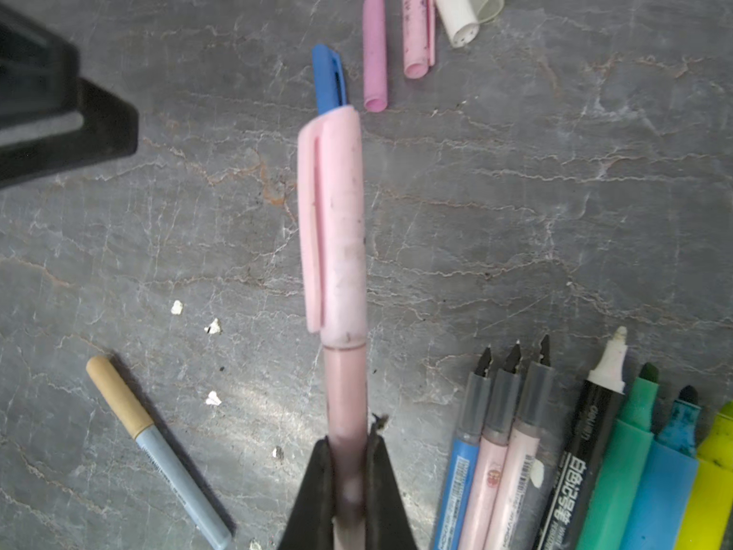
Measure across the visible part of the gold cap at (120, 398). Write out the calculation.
True size ≈ 5.8 cm
Opposite edges: (91, 358), (143, 430)
Apparent size = √((143 − 91)² + (430 − 358)²) = 89 px
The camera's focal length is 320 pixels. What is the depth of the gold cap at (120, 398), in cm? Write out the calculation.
Distance from the camera = focal length × true size / apparent size = 320 × 5.8 / 89 = 20.9 cm
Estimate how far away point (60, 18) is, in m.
0.260
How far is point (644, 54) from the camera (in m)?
0.160
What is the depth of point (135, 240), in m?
0.224
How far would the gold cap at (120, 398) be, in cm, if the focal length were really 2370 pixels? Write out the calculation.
Distance from the camera = focal length × true size / apparent size = 2370 × 5.8 / 89 = 154.4 cm
